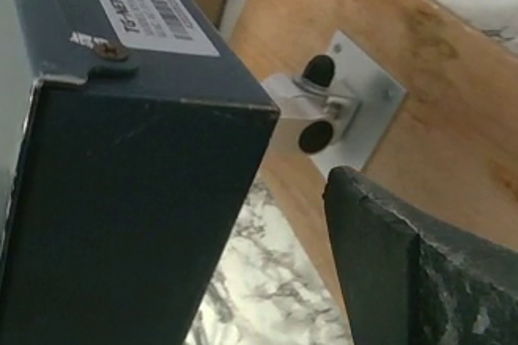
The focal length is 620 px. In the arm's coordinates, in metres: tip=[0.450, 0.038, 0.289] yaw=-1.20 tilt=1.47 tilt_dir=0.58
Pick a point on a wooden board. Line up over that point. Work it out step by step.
Wooden board: at (492, 148)
Going straight down, the gripper lands at: (149, 178)
Error right in the image ≈ -0.095 m (measured in the arm's xy plane; from this camera angle, the point appears right of the landing spot)
Error up in the image ≈ 0.085 m
Image right, in the arm's axes = (cos(yaw), sin(yaw)) = (cos(-1.20), sin(-1.20)) = (0.362, -0.932)
Image up, in the arm's axes = (-sin(yaw), cos(yaw)) = (0.932, 0.362)
Move = error right * image right + error up * image up = -0.095 * (0.362, -0.932) + 0.085 * (0.932, 0.362) = (0.045, 0.119) m
Goal = tip + move = (0.450, 0.038) + (0.045, 0.119) = (0.495, 0.157) m
Distance to move = sqrt(0.045^2 + 0.119^2) = 0.127 m
Already lined up (within 0.02 m)? 0.127 >= 0.02, so no
